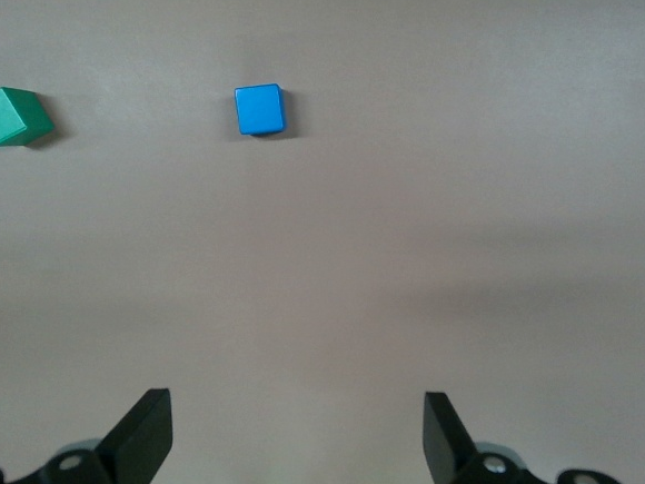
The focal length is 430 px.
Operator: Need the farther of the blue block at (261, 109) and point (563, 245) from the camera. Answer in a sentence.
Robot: For the blue block at (261, 109) versus point (563, 245), the deeper object is point (563, 245).
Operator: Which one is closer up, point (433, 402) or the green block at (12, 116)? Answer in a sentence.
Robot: Measured from the camera, the closer of point (433, 402) and the green block at (12, 116) is point (433, 402).
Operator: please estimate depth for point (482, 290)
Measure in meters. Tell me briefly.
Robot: From the lens, point (482, 290) is about 0.568 meters away.
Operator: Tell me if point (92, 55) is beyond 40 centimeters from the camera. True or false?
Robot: True
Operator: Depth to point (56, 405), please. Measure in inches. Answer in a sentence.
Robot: In this image, the depth of point (56, 405) is roughly 24.4 inches.
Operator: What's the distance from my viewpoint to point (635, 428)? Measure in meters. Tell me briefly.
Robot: The distance between the lens and point (635, 428) is 0.611 meters.
